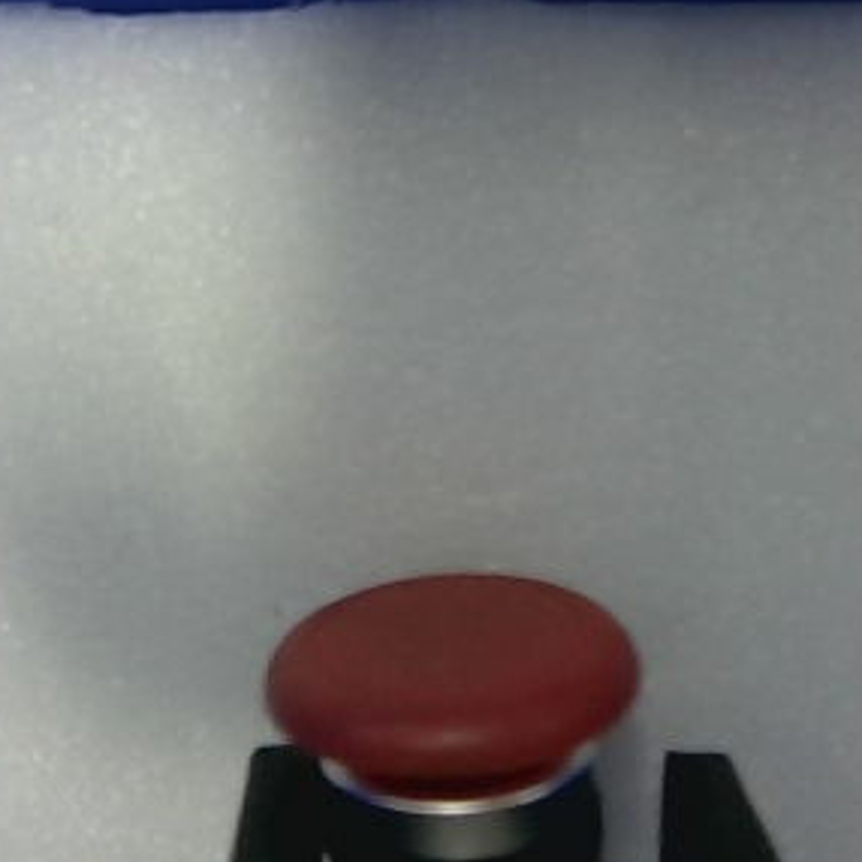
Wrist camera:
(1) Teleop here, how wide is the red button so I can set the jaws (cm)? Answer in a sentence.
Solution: The red button is roughly 4cm across.
